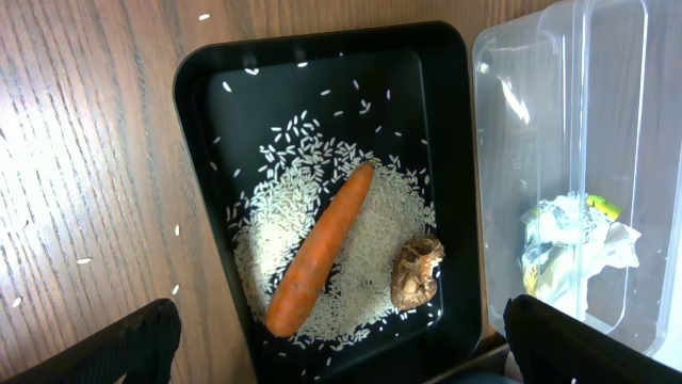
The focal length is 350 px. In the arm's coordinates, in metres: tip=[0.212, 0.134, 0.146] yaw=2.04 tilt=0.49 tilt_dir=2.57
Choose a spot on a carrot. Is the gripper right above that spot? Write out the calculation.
Carrot: pixel (299, 288)
Spot straight below the gripper: (245, 197)
Error right in the picture ~ 0.029 m
Error up in the picture ~ -0.061 m
Picture right, in the arm's axes = (cos(yaw), sin(yaw)) = (cos(2.04), sin(2.04)) = (-0.452, 0.892)
Picture up, in the arm's axes = (-sin(yaw), cos(yaw)) = (-0.892, -0.452)
Move = error right * picture right + error up * picture up = 0.029 * (-0.452, 0.892) + (-0.061) * (-0.892, -0.452) = (0.041, 0.053) m
Goal = tip + move = (0.212, 0.134) + (0.041, 0.053) = (0.253, 0.187) m
Length of the move = sqrt(0.041**2 + 0.053**2) = 0.067 m
Lined up (within 0.02 m)? 0.067 >= 0.02, so no
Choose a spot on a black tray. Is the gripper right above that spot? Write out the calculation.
Black tray: pixel (406, 59)
Spot straight below the gripper: (245, 197)
Error right in the picture ~ 0.120 m
Error up in the picture ~ 0.096 m
Picture right, in the arm's axes = (cos(yaw), sin(yaw)) = (cos(2.04), sin(2.04)) = (-0.452, 0.892)
Picture up, in the arm's axes = (-sin(yaw), cos(yaw)) = (-0.892, -0.452)
Move = error right * picture right + error up * picture up = 0.120 * (-0.452, 0.892) + 0.096 * (-0.892, -0.452) = (-0.140, 0.064) m
Goal = tip + move = (0.212, 0.134) + (-0.140, 0.064) = (0.072, 0.198) m
Length of the move = sqrt((-0.140)**2 + 0.064**2) = 0.154 m
Lined up (within 0.02 m)? 0.154 >= 0.02, so no
